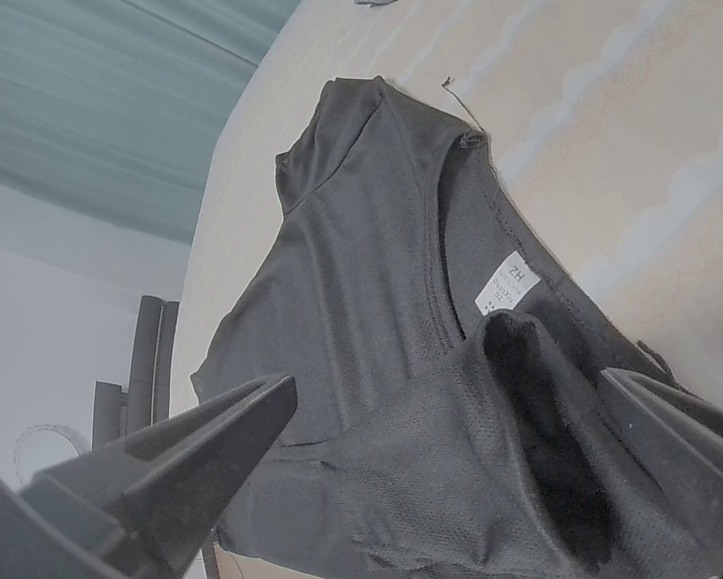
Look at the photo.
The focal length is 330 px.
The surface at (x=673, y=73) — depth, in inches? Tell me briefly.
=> About 3.1 inches.
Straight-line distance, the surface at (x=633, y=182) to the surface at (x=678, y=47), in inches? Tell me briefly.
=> Around 2.8 inches.
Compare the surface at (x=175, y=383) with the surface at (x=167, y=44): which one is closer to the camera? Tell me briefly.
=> The surface at (x=175, y=383), by the look of it.
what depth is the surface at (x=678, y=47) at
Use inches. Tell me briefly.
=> Close to 3.0 inches.
